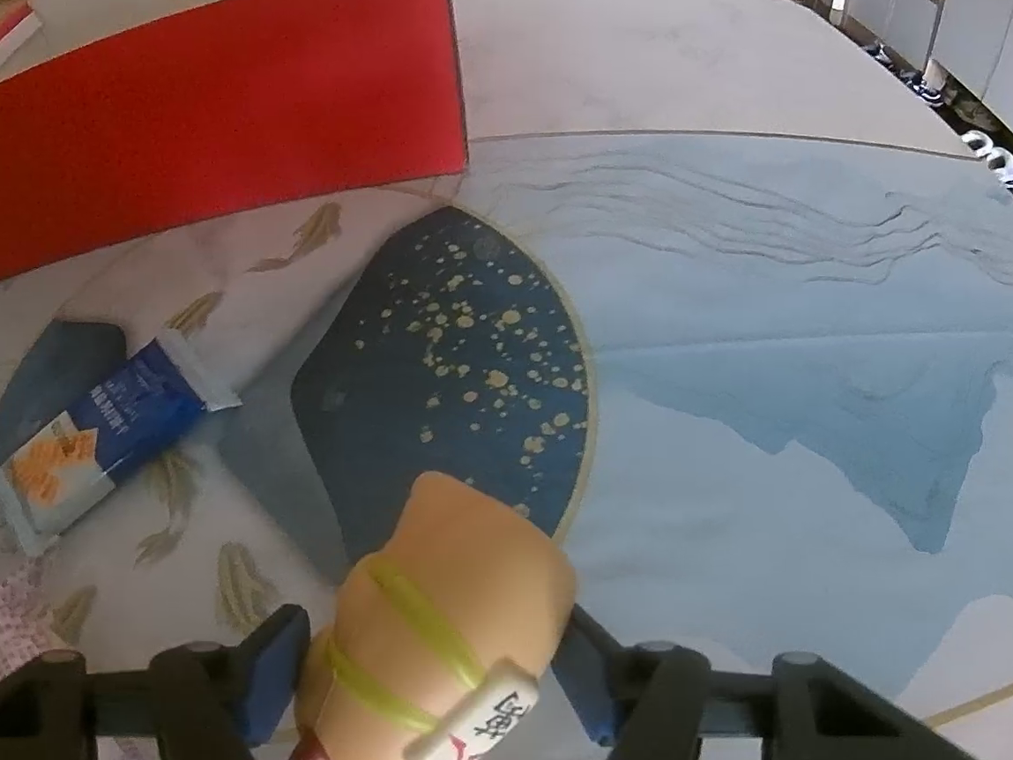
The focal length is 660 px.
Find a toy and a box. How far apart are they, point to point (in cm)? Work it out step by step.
Toy: at (426, 667), depth ~ 10.6 cm
Box: at (273, 54), depth ~ 21.5 cm
Gap across the image ~ 20.3 cm
Depth gap = 21.5 - 10.6 = 10.9 cm
Total distance = sqrt(gap across the image**2 + depth gap**2) = sqrt(20.3**2 + 10.9**2) = 23.0 cm
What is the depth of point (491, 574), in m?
0.11
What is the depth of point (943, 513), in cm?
17.1
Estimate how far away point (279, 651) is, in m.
0.11
